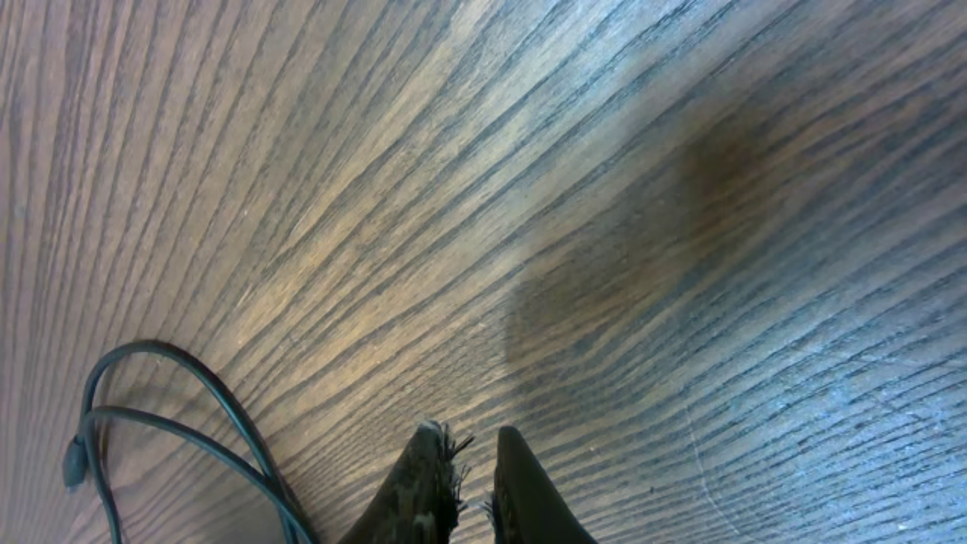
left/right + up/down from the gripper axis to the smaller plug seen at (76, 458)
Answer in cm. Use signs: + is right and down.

(-21.1, 12.4)

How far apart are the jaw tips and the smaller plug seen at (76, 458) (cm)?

27.1

